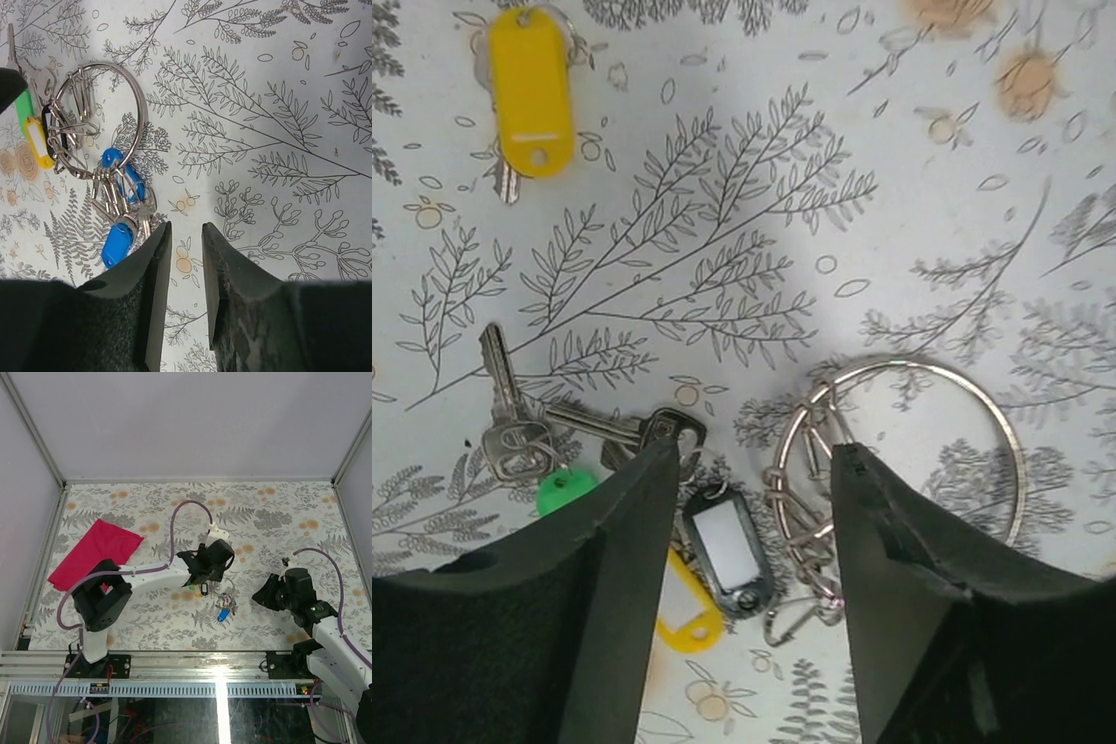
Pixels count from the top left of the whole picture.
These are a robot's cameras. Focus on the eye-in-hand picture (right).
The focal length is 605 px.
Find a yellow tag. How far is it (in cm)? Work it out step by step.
Pixel: (532, 86)
Endpoints: (495, 95), (567, 89)
Size in the image = sqrt((567 - 495)^2 + (95 - 89)^2) = 72 px
Physical size ≈ 2.2 cm
Depth = focal length * physical size / size in the image = 605 * 2.2 / 72 = 18.5 cm
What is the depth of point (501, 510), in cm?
20.4
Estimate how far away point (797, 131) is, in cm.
18.9
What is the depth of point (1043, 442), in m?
0.20
